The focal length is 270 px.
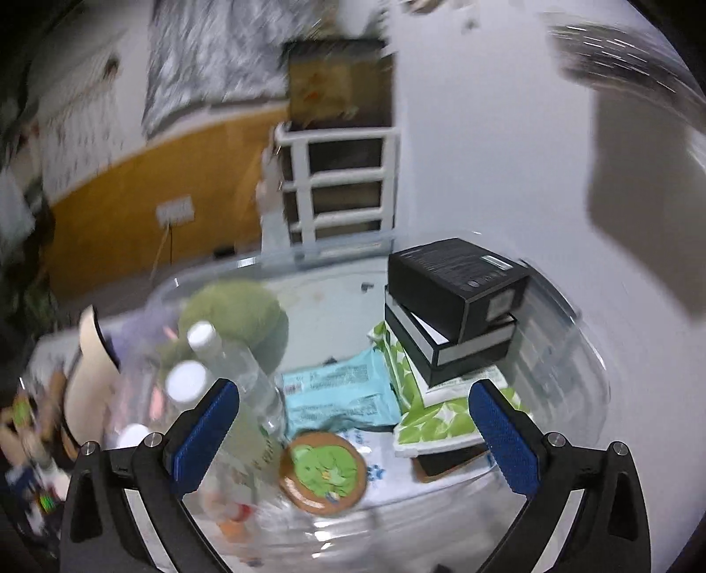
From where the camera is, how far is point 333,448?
0.917ft

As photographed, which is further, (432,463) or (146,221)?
(146,221)

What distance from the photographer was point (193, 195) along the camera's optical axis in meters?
0.869

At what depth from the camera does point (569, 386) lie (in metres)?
0.200

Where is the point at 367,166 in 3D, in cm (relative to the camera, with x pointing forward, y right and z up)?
(49.4, 2.5, 27.2)

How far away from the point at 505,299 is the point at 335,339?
0.956ft

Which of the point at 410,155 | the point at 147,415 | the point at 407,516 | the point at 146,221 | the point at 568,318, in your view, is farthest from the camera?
the point at 146,221

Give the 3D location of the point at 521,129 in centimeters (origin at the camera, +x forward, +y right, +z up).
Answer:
(19.1, 16.4, 17.1)

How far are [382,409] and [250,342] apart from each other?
19.2 cm

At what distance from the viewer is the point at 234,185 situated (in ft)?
2.950

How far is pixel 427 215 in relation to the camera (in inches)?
17.29

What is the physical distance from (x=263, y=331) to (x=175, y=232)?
2.968 feet

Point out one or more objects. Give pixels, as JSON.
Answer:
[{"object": "clear bottle", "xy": [239, 370]}]

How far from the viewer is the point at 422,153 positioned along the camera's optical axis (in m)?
0.395

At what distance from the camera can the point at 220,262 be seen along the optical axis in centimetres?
98.2

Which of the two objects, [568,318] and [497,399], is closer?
[497,399]

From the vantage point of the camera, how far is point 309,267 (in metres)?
0.599

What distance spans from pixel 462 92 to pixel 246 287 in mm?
404
